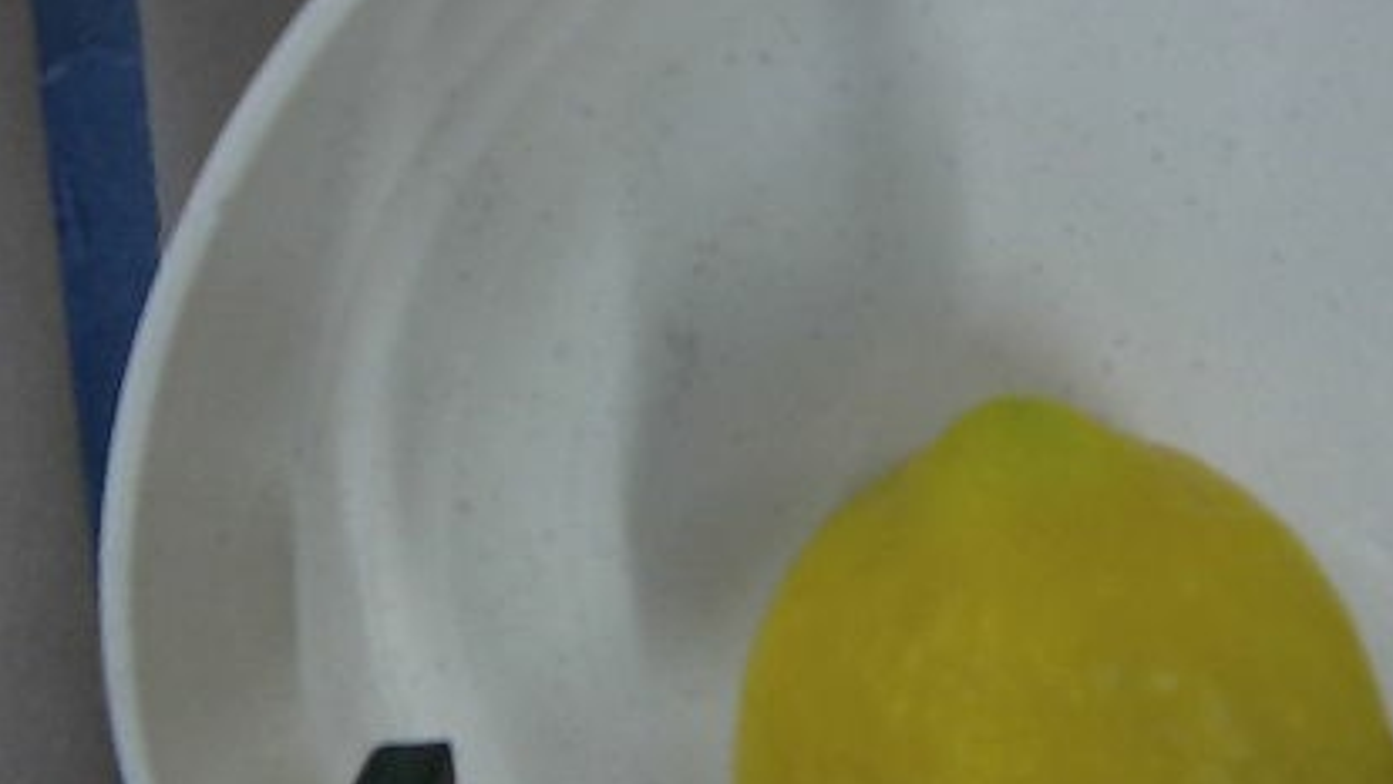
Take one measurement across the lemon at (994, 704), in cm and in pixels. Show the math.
Physical span ≈ 5.8 cm
Opposite edges: (741, 704), (1381, 704)
Apparent span = 1381 - 741 = 640 px
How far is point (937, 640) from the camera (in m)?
0.13
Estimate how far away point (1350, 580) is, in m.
0.17
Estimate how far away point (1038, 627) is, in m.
0.13
